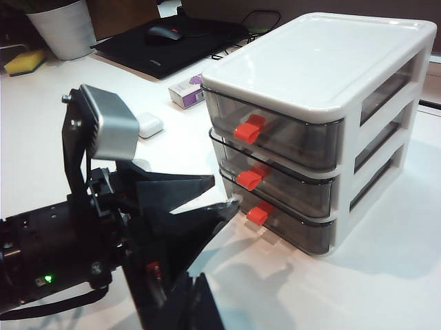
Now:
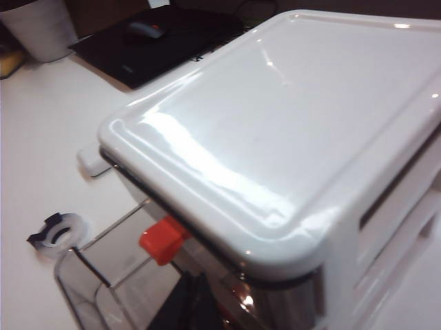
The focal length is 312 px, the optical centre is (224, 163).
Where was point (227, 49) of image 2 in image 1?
[279, 27]
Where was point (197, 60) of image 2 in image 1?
[213, 57]
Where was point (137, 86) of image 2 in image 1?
[163, 77]
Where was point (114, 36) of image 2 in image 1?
[133, 39]
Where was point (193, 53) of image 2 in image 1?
[209, 53]
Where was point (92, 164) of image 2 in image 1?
[145, 128]
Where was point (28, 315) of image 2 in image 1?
hidden
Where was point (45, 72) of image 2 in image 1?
[70, 68]
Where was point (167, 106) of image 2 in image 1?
[254, 53]
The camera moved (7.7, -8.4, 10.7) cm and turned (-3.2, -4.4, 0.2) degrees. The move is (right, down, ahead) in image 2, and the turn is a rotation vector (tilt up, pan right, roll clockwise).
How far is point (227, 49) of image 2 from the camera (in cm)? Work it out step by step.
Same point in image 1: (279, 27)
Lens distortion: small
Corrected for the turn = (279, 27) rotated by (3.2, 4.4, -0.2) degrees = (305, 3)
Parallax in x = 305 - 227 = 78 px
Pixels from centre = 305 - 224 = 81 px
Depth = (focal length × move right - pixels from centre × move ahead) / parallax = (312 × 7.7 - 81 × 10.7) / 78 = (2402.4 - 866.7) / 78 = 1535.7 / 78 = 19.7 cm
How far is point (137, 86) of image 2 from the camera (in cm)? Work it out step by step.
Same point in image 1: (163, 77)
Lens distortion: small
Corrected for the turn = (163, 77) rotated by (3.2, 4.4, -0.2) degrees = (186, 59)
Parallax in x = 186 - 137 = 49 px
Pixels from centre = 186 - 224 = -38 px
Depth = (focal length × move right - pixels from centre × move ahead) / parallax = (312 × 7.7 - (-38) × 10.7) / 49 = (2402.4 - (-406.6)) / 49 = 2809 / 49 = 57.3 cm
